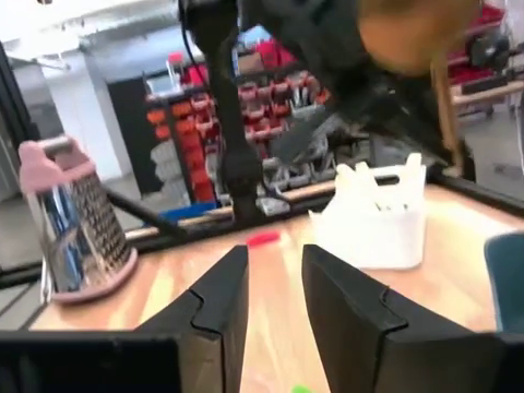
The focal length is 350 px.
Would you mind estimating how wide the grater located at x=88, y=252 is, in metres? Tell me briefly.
The real-world width of the grater located at x=88, y=252 is close to 0.116 m.

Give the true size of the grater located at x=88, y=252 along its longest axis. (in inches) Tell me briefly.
Taking its longest dimension, the grater located at x=88, y=252 measures about 10.2 in.

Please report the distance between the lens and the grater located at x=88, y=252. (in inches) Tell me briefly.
From the lens, the grater located at x=88, y=252 is about 21.6 in away.

